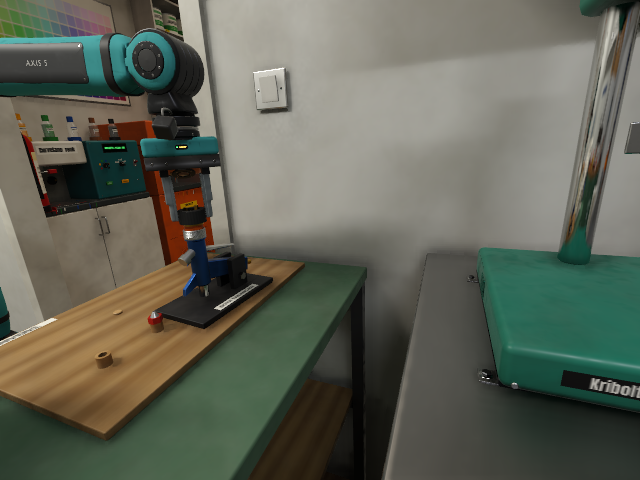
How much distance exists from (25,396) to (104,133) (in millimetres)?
2772

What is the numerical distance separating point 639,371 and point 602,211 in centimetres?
45.6

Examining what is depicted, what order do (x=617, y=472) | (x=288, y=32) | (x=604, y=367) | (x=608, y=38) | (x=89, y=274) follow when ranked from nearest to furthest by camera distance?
(x=617, y=472)
(x=604, y=367)
(x=608, y=38)
(x=288, y=32)
(x=89, y=274)

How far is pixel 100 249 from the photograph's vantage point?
2.121 meters

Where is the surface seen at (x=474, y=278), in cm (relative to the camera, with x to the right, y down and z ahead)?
(28.4, 7.1, 58.8)

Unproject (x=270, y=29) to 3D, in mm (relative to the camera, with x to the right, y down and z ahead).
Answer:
(-114, -484, 736)

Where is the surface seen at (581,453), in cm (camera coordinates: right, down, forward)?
(21.5, 17.6, 26.4)

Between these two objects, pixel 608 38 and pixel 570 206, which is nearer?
pixel 608 38

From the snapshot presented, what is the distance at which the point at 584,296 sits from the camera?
392mm

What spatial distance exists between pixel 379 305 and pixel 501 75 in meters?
0.567

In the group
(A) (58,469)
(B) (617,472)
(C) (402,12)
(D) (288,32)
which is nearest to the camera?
(B) (617,472)

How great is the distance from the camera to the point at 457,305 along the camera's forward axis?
504mm

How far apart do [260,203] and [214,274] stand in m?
0.327

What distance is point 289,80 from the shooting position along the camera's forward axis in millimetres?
753

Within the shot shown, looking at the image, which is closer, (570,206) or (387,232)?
(570,206)

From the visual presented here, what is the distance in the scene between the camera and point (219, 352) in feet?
1.582

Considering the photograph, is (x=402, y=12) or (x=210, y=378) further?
(x=402, y=12)

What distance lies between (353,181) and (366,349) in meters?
0.464

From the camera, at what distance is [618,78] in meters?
0.410

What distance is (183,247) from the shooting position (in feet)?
9.263

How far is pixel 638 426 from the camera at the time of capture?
285 mm

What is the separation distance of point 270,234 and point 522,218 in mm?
605

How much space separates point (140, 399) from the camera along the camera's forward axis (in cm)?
38.2
